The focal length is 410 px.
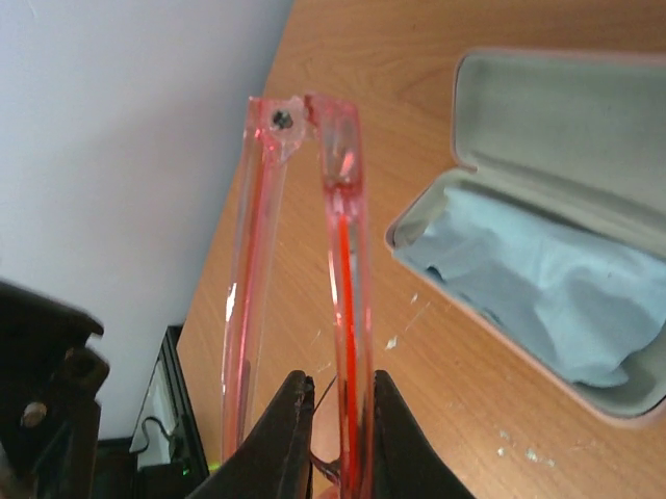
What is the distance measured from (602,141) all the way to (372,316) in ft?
0.619

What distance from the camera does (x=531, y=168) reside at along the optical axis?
0.730 feet

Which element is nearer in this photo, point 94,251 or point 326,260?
point 326,260

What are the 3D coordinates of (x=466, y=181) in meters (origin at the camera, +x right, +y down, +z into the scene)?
(0.082, -0.040, 0.248)

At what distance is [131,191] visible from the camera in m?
0.631

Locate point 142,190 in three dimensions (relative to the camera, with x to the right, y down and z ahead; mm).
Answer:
(-299, -89, 637)

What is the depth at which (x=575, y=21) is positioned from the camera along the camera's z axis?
0.224m

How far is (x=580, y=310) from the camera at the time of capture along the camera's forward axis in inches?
6.68

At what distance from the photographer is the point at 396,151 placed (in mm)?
328

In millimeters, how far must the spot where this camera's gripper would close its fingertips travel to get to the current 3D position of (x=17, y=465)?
105

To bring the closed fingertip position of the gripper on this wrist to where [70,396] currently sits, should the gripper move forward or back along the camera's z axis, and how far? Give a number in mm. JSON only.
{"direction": "forward", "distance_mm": 39}

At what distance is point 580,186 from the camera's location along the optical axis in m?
0.199

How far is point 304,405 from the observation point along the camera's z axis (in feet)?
0.247

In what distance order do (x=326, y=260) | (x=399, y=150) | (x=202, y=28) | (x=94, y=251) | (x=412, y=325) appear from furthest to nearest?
(x=94, y=251) > (x=202, y=28) > (x=326, y=260) > (x=399, y=150) > (x=412, y=325)

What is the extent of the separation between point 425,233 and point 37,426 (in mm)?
205

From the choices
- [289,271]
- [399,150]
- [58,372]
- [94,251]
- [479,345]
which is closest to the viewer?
[58,372]

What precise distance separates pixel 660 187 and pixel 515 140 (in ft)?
0.247

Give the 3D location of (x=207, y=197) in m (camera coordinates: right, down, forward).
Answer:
(-0.211, -0.085, 0.685)

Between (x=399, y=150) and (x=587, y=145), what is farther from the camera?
(x=399, y=150)

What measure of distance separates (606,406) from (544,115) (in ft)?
0.457

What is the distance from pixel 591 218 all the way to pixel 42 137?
25.51 inches

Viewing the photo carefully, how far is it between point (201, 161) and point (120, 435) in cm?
59.5

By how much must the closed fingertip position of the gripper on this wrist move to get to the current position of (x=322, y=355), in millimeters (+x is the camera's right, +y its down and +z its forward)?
(-11, 63, 267)

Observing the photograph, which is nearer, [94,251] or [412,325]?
[412,325]

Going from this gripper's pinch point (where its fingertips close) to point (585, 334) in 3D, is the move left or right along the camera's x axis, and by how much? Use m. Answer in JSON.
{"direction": "right", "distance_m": 0.100}

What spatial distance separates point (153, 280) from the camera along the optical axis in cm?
71.0

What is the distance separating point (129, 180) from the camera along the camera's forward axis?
62.2 cm
